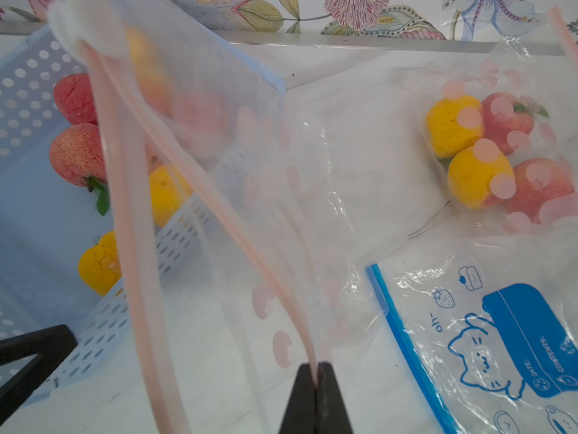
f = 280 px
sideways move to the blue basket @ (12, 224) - 0.335 m to the left
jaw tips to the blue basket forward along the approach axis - 0.209 m
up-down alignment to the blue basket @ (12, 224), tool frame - 0.053 m down
